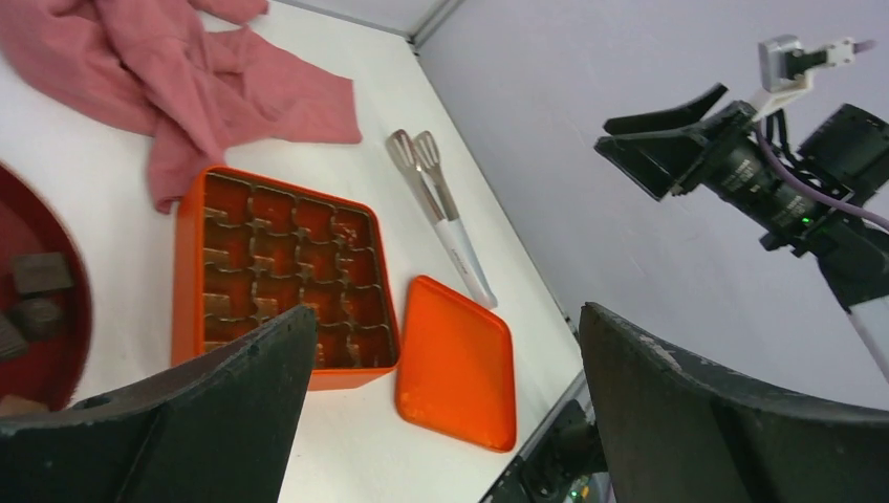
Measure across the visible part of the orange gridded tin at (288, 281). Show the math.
True size ≈ 19.2 cm
Edges: (176, 261), (391, 301)
Apparent size = √((391 - 176)² + (301 - 261)²) = 219 px
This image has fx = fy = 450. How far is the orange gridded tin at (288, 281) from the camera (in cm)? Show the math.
Distance from the camera = focal length × true size / apparent size = 450 × 19.2 / 219 = 39.5 cm
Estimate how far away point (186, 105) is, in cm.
39.7
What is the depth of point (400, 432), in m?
0.462
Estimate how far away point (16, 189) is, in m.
0.306
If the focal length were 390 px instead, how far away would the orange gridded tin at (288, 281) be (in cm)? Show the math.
Distance from the camera = focal length × true size / apparent size = 390 × 19.2 / 219 = 34.2 cm
